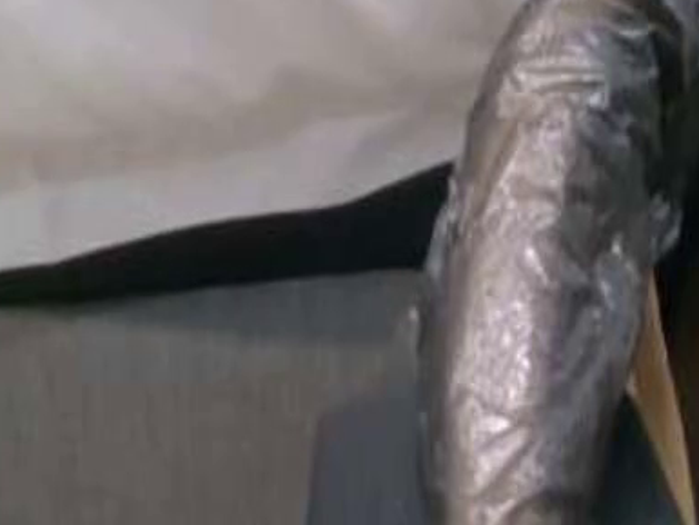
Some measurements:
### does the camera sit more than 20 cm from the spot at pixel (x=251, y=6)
Yes.

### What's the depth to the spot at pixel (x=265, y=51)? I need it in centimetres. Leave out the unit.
31.2

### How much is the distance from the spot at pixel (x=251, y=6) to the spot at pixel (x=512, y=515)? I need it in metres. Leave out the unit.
0.221

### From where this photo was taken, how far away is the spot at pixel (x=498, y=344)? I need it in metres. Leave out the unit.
0.111

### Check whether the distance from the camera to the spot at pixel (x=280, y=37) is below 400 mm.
Yes.

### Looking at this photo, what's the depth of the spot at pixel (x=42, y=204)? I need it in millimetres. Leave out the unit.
339

